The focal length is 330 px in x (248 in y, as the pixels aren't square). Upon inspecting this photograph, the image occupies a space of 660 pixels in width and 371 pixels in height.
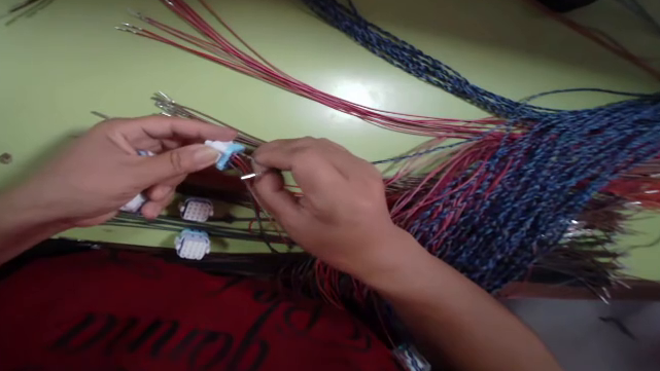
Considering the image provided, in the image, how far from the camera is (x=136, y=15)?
198 mm

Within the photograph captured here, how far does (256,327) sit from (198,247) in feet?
0.25

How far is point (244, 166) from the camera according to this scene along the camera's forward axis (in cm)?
20.6

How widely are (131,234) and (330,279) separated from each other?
6.58 inches

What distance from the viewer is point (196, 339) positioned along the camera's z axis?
0.635 ft

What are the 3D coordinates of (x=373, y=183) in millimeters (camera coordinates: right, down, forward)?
(22, -3, 196)

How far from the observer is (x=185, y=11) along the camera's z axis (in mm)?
213

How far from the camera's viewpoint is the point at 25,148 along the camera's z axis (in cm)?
19.3

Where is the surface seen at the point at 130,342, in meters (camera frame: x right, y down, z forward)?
(-0.098, 0.101, 0.168)

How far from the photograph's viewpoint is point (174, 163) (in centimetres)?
17.7

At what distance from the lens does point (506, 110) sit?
1.224ft

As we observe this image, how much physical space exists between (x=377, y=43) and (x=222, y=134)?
0.20m

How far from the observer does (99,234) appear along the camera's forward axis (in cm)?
23.3

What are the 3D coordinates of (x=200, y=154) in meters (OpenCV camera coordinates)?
(-0.077, -0.023, 0.186)

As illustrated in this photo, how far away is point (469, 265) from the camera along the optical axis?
13.85 inches
